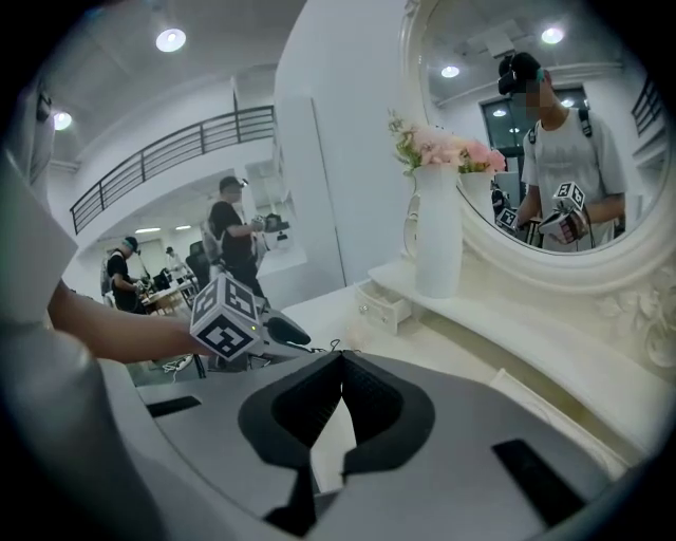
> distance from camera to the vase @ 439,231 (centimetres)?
24.8 centimetres
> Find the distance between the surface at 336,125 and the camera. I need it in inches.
24.6 inches
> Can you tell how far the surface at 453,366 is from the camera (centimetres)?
22.5 centimetres
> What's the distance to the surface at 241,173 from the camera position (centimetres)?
246.8 centimetres
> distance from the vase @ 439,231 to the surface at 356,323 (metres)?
0.278 metres
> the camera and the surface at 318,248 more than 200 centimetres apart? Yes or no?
no
